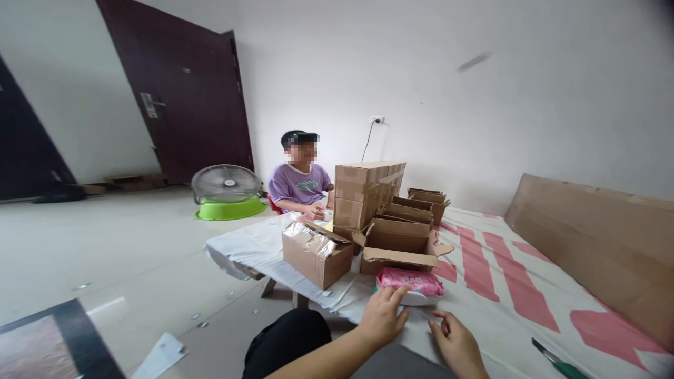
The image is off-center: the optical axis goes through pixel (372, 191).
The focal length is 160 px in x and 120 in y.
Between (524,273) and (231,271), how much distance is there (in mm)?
1186

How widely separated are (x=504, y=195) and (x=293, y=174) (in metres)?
1.660

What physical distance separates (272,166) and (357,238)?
2.145 m

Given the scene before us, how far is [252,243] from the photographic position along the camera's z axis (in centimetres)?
65.9

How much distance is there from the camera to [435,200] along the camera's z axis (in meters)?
0.988

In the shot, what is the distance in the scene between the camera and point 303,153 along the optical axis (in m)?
1.078

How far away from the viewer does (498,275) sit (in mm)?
585

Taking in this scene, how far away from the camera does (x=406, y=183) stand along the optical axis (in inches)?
50.49

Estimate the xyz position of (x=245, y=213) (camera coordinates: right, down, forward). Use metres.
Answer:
(-1.483, 0.335, 1.931)

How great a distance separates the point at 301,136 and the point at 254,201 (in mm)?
1411

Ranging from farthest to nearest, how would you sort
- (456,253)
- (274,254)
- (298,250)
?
(456,253), (274,254), (298,250)

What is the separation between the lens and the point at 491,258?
0.683 metres

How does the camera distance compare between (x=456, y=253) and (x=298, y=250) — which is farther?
(x=456, y=253)

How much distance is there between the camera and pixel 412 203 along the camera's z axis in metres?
0.895

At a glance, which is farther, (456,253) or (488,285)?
(456,253)

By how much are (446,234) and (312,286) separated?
682 millimetres

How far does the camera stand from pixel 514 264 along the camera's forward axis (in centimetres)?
66.0

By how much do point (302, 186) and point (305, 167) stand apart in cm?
17.7

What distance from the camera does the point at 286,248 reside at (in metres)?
0.541

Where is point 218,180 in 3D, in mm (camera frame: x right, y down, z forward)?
(-1562, -158, 1674)

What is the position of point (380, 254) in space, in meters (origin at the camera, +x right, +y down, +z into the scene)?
(0.022, 0.223, 0.445)

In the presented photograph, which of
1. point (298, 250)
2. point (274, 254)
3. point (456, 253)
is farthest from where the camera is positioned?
point (456, 253)
